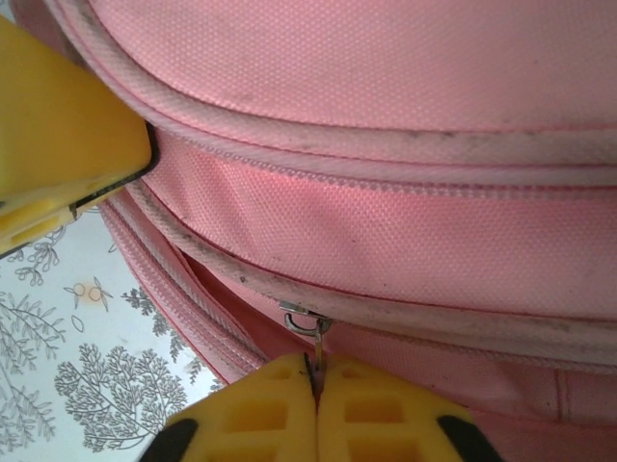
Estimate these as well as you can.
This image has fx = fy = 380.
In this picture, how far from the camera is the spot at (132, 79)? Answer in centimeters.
7.2 cm
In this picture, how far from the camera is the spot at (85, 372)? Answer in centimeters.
18.2 cm
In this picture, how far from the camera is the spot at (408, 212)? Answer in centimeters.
7.2 cm
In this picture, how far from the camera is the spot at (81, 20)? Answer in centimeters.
7.2 cm
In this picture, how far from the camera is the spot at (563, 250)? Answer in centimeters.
6.7 cm
